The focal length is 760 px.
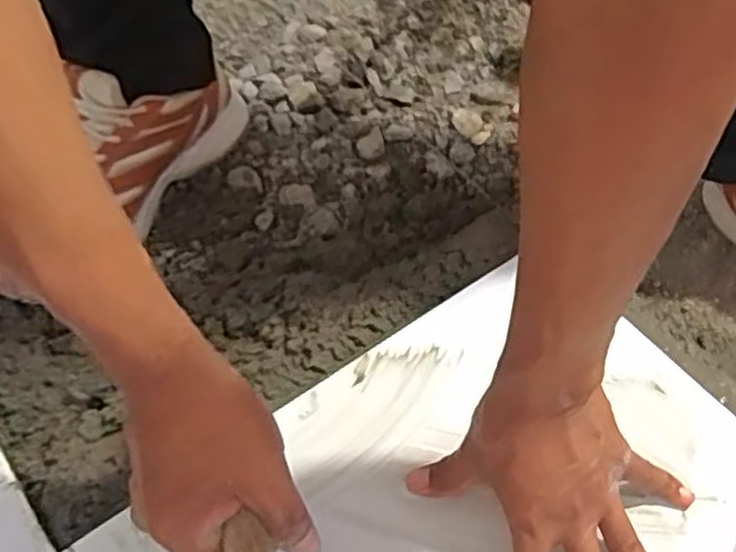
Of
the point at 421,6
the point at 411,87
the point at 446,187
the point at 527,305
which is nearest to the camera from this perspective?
the point at 527,305

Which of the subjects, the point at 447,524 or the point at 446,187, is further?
the point at 446,187

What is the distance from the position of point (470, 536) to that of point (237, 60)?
0.625 metres

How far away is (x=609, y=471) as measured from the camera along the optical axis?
0.435 meters

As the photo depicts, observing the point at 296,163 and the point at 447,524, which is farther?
the point at 296,163

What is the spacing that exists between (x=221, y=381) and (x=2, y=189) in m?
0.132

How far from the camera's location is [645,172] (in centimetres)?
28.4

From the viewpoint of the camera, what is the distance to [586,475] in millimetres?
429

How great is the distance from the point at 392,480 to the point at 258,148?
16.49 inches

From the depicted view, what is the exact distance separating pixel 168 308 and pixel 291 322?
0.196 meters

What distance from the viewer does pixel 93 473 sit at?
1.855 ft

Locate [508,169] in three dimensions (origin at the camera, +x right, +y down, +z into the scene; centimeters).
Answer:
(14.2, -10.6, 74.9)

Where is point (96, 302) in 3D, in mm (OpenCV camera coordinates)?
(-119, 13, 393)

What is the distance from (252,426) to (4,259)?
13.5 centimetres

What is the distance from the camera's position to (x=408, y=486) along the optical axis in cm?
51.5

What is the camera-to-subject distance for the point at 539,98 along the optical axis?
0.991 feet

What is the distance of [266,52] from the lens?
927mm

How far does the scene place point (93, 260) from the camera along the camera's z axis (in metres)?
0.388

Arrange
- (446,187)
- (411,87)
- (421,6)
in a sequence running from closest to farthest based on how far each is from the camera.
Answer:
(446,187), (411,87), (421,6)

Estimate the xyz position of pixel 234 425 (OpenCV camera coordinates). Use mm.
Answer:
(-64, 78, 419)

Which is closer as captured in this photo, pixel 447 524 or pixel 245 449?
pixel 245 449

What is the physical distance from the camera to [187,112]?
2.428 feet

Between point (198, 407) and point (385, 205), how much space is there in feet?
1.189
